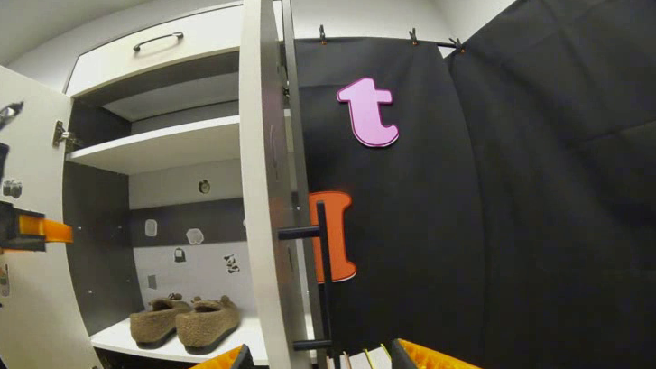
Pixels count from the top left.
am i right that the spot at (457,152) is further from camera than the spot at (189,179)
Yes
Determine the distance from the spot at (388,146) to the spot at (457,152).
About 26.9 centimeters
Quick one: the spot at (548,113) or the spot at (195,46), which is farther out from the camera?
The spot at (548,113)
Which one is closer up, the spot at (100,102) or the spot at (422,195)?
The spot at (100,102)
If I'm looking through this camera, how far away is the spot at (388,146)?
About 94.5 centimeters
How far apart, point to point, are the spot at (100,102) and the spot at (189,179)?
About 34.9 centimeters
